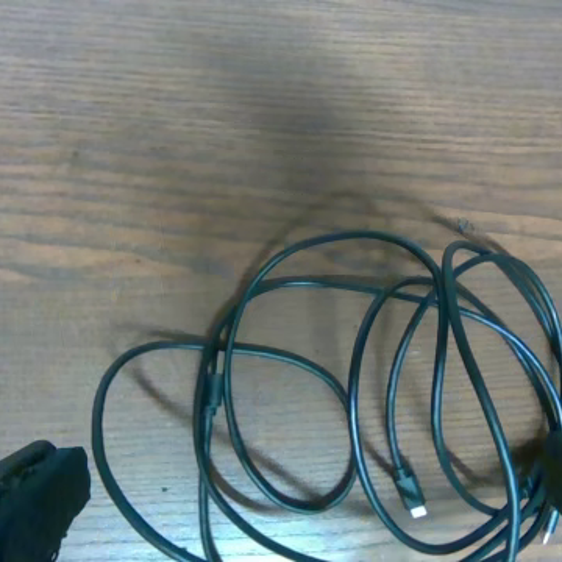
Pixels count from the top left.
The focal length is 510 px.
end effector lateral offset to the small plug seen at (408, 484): 2.1in right
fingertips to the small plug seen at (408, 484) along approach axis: 5.2in
